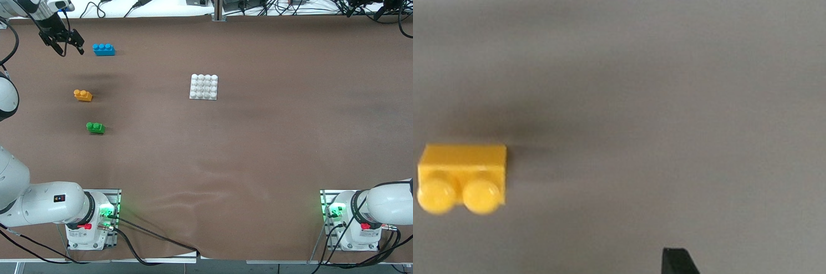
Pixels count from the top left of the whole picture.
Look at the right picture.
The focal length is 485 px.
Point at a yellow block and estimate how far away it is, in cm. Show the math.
Location: (462, 178)
Endpoints: (417, 178), (505, 180)
Span in pixels = √((505 − 417)² + (180 − 178)²) = 88 px
True span ≈ 6.3 cm
Depth = focal length × true span ÷ span in pixels = 485 × 6.3 ÷ 88 = 34.7 cm
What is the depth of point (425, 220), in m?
0.40
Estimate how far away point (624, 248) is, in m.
0.42
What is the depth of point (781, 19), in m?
0.37
